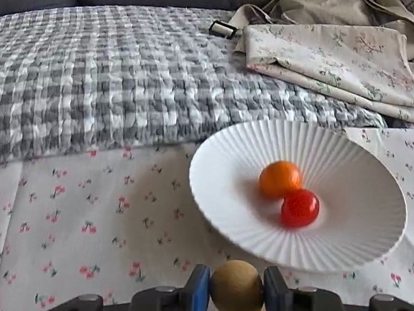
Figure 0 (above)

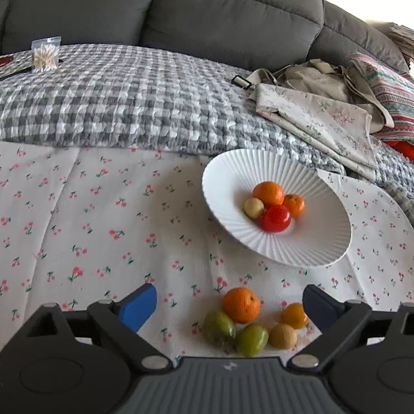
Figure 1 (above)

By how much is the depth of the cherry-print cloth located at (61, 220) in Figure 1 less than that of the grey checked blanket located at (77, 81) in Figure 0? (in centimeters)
13.3 cm
